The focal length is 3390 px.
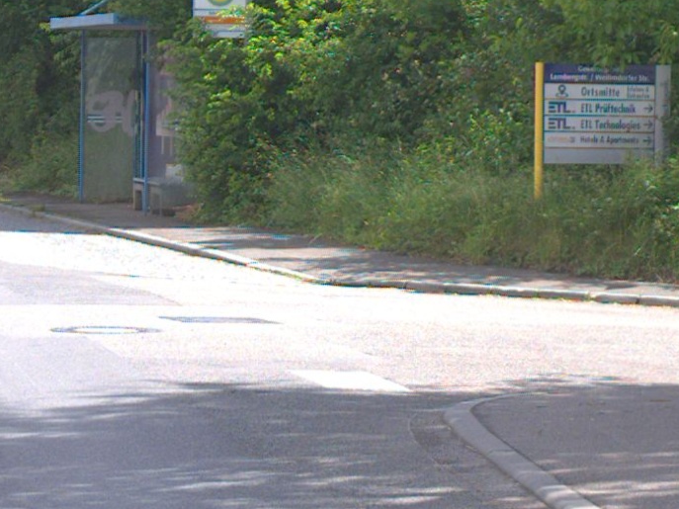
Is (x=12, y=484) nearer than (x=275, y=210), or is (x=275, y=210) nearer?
(x=12, y=484)

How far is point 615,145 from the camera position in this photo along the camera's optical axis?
119 feet

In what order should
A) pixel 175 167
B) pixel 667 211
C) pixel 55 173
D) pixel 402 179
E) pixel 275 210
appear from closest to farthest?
1. pixel 667 211
2. pixel 402 179
3. pixel 275 210
4. pixel 175 167
5. pixel 55 173

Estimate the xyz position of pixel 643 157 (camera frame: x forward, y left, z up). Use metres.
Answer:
(36.15, -3.23, 1.02)

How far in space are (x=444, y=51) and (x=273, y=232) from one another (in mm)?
3299

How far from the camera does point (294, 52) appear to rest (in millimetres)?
45062

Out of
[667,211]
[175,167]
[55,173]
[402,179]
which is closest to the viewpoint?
[667,211]

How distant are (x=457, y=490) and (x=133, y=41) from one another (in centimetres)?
4009

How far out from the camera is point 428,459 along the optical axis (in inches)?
574

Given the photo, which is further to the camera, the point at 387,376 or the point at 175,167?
the point at 175,167

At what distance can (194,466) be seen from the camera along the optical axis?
14352 millimetres

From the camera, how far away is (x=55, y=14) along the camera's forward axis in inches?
2415

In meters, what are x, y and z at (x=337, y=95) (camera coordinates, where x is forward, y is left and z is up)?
(44.73, 0.03, 2.09)

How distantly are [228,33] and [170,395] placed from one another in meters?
27.9

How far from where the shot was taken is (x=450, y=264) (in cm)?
3579

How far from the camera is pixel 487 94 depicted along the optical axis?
42.9 m

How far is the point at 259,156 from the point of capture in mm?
45120

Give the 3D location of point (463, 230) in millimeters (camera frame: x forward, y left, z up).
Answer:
(37254, -1355, 261)

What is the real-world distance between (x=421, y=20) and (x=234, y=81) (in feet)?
10.4

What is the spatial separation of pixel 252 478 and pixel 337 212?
29.1 m

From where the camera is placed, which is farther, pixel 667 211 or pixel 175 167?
pixel 175 167

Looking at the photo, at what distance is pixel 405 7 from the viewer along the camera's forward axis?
4347 cm

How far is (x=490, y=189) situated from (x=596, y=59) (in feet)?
6.77
